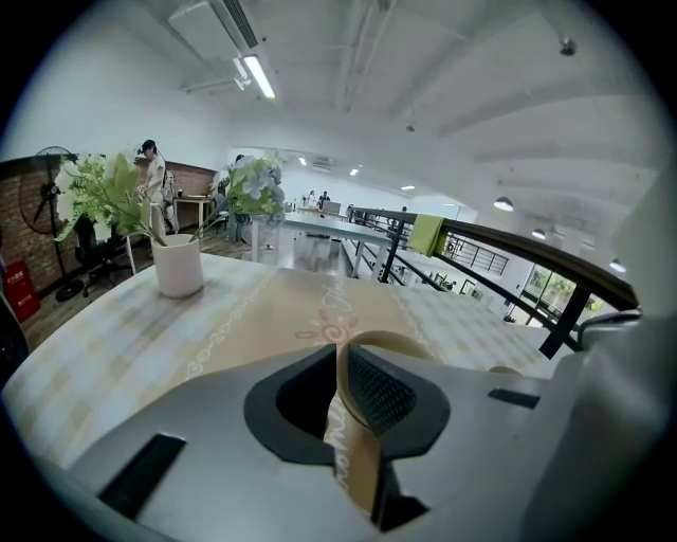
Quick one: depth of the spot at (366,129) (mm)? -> The spot at (366,129) sits 2715 mm from the camera.
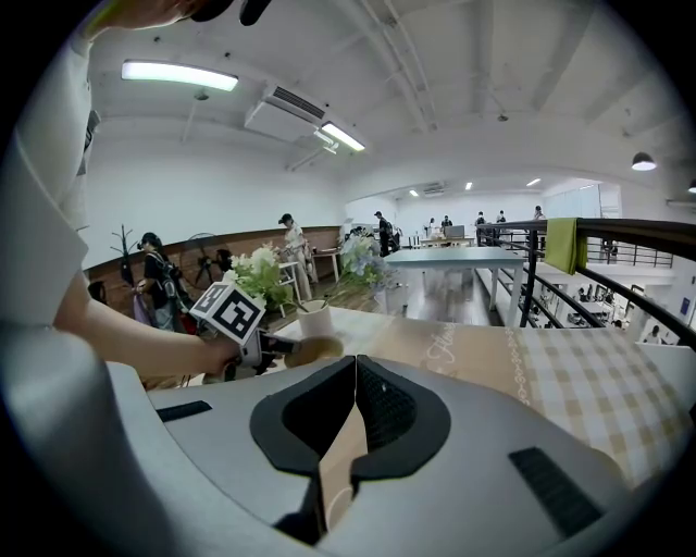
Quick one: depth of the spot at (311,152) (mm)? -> The spot at (311,152) sits 2841 mm from the camera.
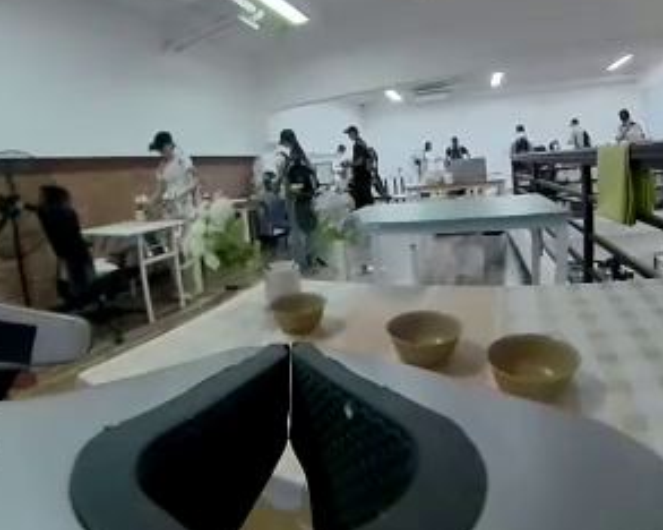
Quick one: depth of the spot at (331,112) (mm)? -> The spot at (331,112) sits 4980 mm from the camera.
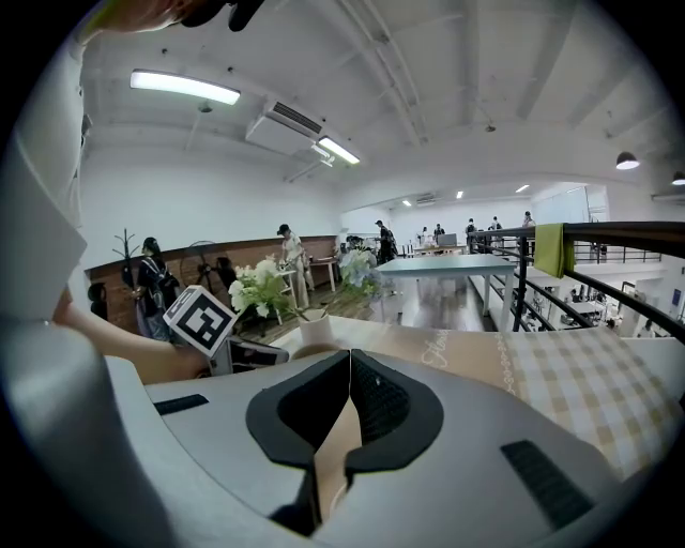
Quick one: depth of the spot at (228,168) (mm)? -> The spot at (228,168) sits 2168 mm from the camera.
